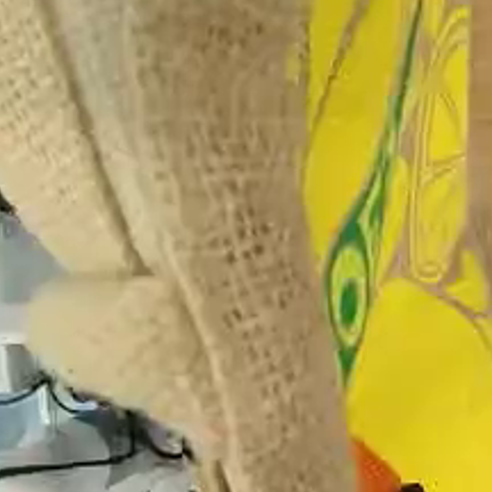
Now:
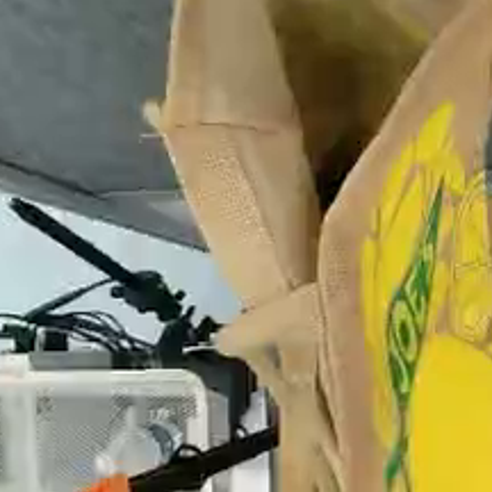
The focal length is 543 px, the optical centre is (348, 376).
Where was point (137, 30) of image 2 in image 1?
out of view
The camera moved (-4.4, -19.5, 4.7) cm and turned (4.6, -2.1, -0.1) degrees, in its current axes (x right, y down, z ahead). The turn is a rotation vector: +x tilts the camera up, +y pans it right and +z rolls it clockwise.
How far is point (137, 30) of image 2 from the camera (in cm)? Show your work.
Match in image 1: out of view, so can't triangulate
Depth by eye ≈ 29.8 cm
